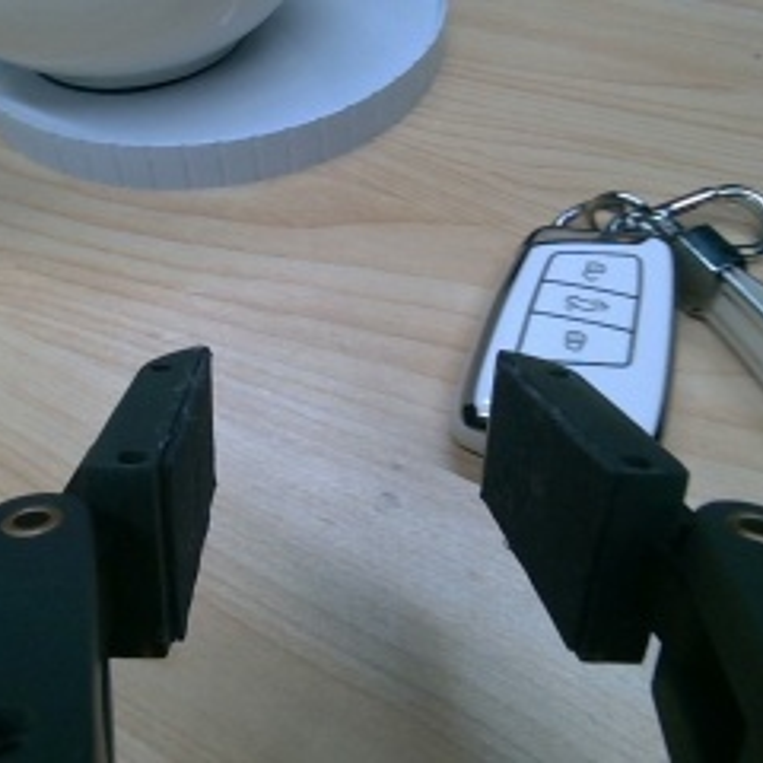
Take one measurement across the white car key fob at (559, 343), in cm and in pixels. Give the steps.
Physical size: about 3.9 cm
Opposite edges: (484, 335), (673, 355)
Apparent size = sqrt((673 - 484)^2 + (355 - 335)^2) = 190 px
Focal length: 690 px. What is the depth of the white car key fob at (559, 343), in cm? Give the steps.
Depth = focal length * physical size / apparent size = 690 * 3.9 / 190 = 14.2 cm
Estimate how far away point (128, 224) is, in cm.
19.7
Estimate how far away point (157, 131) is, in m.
0.197
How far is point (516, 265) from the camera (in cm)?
16.4
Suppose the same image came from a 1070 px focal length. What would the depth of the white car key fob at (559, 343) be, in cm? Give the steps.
Depth = focal length * physical size / apparent size = 1070 * 3.9 / 190 = 22.0 cm
